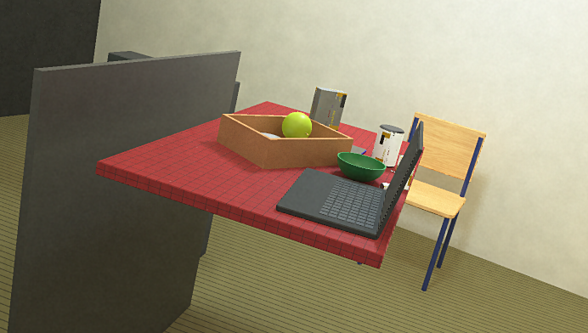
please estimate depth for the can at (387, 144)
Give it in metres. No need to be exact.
I'd say 1.6 meters.
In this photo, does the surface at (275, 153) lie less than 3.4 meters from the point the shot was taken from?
yes
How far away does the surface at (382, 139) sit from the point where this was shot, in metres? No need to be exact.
Maybe 1.7 meters.
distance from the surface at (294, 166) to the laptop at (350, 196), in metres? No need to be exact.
0.2 meters
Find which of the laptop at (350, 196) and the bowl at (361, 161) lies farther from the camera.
The bowl, by depth.
